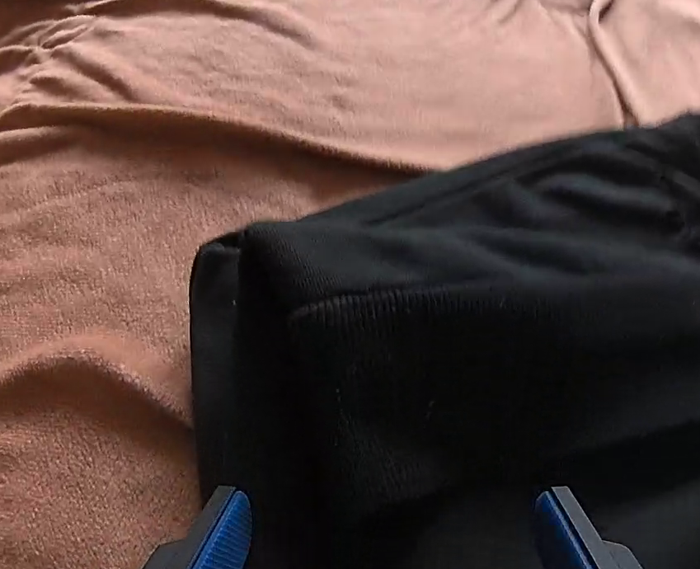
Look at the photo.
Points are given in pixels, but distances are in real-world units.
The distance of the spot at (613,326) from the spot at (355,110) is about 6.2 in.
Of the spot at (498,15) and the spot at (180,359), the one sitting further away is the spot at (498,15).
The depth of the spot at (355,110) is 9.3 in.
